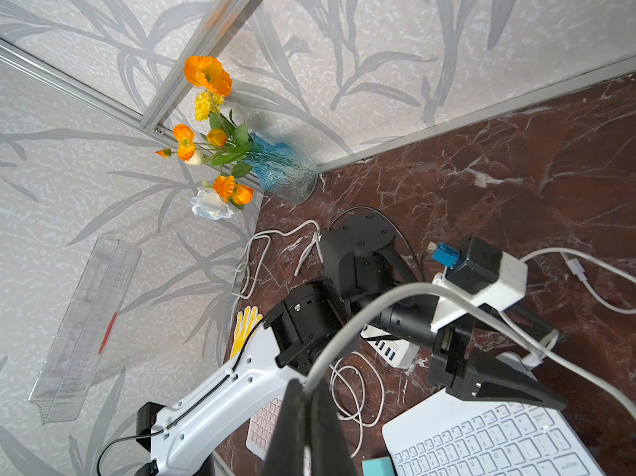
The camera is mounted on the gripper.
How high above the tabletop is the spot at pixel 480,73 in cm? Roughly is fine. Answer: 5 cm
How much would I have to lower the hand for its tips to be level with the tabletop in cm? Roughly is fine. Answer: 37 cm
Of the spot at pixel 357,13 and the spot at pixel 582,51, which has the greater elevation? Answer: the spot at pixel 357,13
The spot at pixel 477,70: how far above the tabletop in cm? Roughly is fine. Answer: 6 cm
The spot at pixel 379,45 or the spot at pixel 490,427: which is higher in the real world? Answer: the spot at pixel 379,45
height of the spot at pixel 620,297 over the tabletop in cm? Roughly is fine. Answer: 0 cm
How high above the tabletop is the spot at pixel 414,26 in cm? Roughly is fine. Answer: 18 cm
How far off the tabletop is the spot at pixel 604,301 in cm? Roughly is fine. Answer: 0 cm
